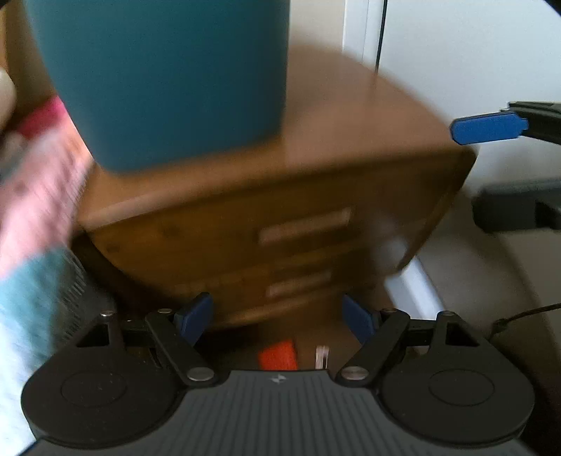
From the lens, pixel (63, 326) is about 15 centimeters away.
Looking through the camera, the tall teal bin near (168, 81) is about 17 centimeters away.
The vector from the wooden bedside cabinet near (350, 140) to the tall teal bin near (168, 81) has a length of 18 centimeters.
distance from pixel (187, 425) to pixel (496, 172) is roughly 45 centimeters
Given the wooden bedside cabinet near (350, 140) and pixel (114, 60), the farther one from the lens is the wooden bedside cabinet near (350, 140).
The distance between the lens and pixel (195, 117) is 21 centimeters.
